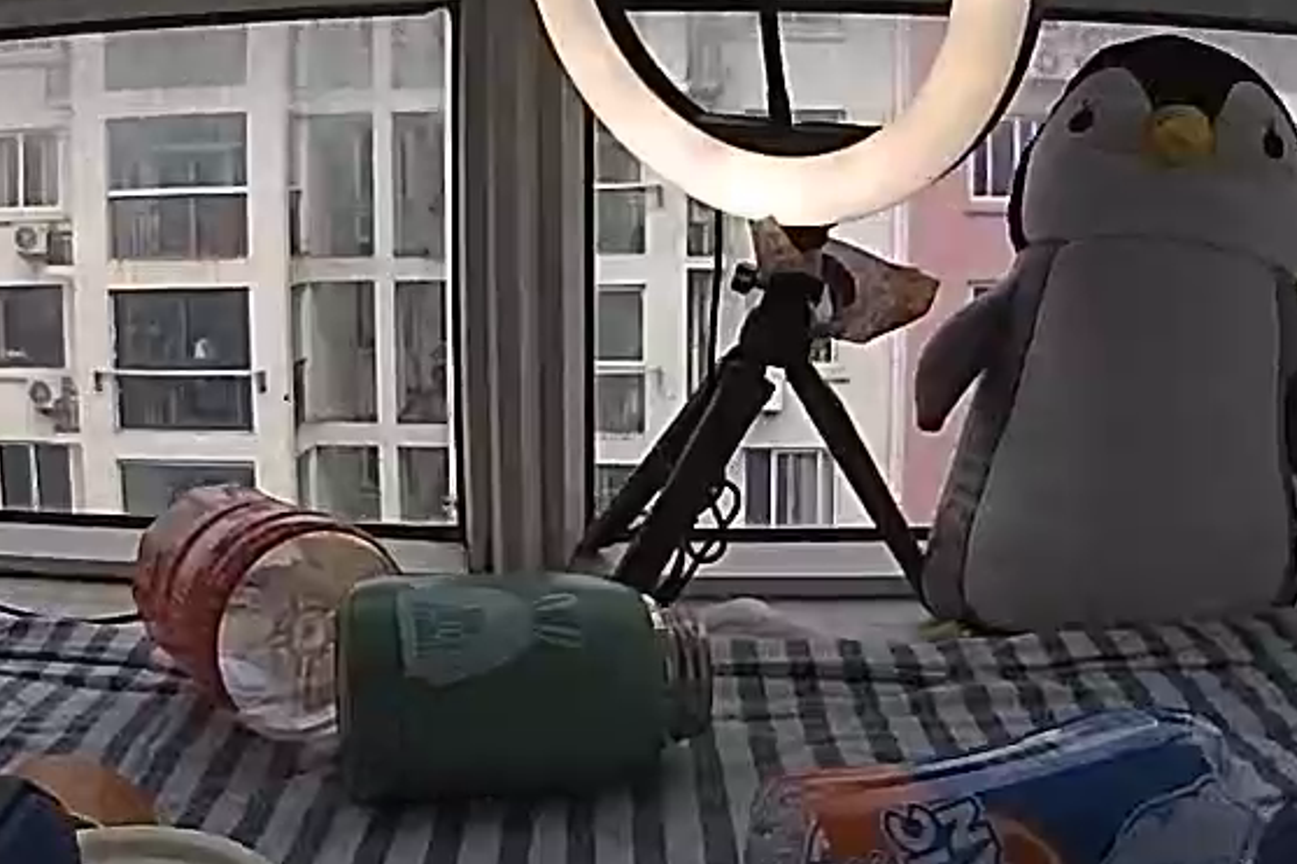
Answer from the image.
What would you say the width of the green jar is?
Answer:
The green jar is roughly 72 mm across.
